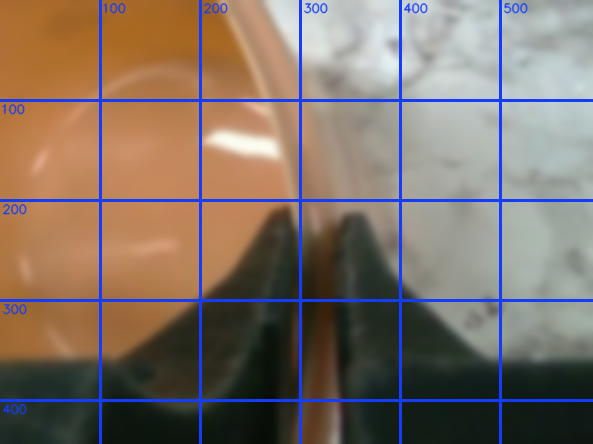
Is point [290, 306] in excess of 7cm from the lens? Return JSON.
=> {"estimate": true}
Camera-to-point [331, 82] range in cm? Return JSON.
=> {"estimate_cm": 38.0}
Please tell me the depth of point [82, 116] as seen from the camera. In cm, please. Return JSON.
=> {"estimate_cm": 31.4}
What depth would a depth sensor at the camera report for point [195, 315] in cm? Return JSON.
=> {"estimate_cm": 9.7}
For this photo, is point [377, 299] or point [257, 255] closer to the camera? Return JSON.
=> {"estimate": "point [377, 299]"}
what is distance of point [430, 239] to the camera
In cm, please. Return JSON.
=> {"estimate_cm": 37.3}
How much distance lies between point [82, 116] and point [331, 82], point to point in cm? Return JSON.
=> {"estimate_cm": 12.7}
